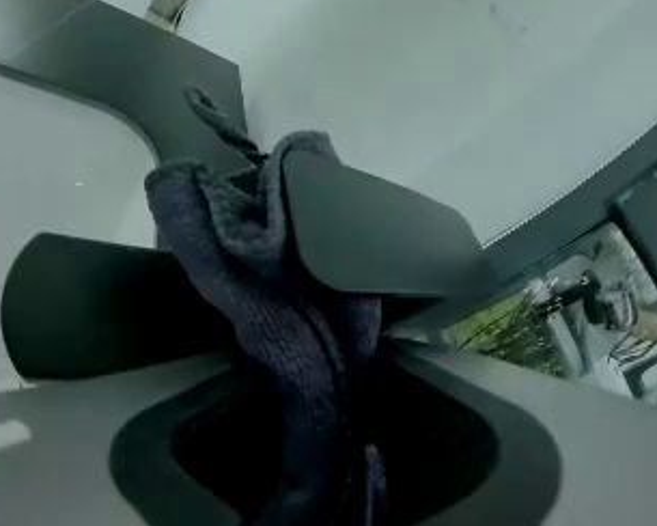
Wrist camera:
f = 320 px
Which is further off, the faucet at <373, 227> or pixel <640, 231>?
pixel <640, 231>
How far is the dark grey cloth at <276, 326> from where the picture was taken? In centimetres, please.
8.8
Estimate the camera's range to pixel <343, 268>. In centimetres, please.
9.0
Estimate the camera's range to pixel <222, 98>. In centimetres, please.
36.0
Check whether the distance from the camera to pixel <406, 363> exceeds 4 cm. Write 1 for yes and 0 for no.
1
Please tell me the depth of pixel <440, 365> as seen from the camera. In centimetres, please.
9.1
